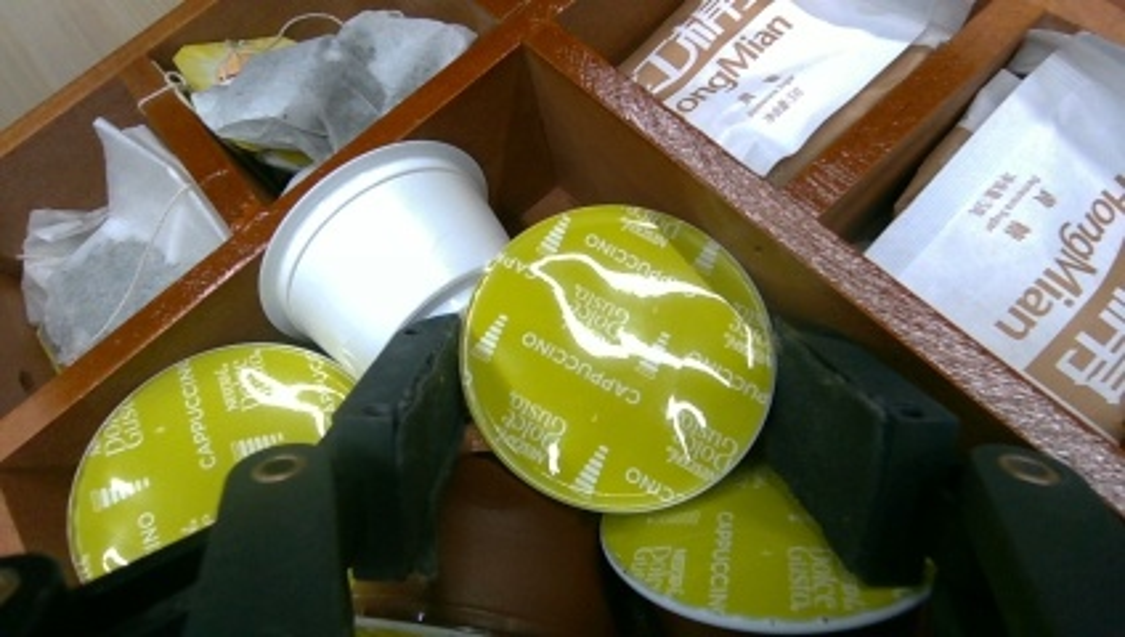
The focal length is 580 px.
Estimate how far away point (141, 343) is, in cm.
10.0
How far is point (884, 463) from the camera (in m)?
0.06
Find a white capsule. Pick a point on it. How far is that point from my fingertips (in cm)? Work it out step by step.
Where the fingertips would meet: pixel (607, 351), depth ≈ 11.2 cm
White capsule: pixel (372, 240), depth ≈ 9.9 cm
Forward = object depth - fingertip depth = 9.9 - 11.2 = -1.3 cm
Right of the fingertips ≈ -4.1 cm
Down from the fingertips ≈ -2.0 cm
Straight-line distance = √(forward² + right² + down²) = √((-1.3)² + (-4.1)² + (-2.0)²) = 4.7 cm
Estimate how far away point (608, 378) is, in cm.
8.3
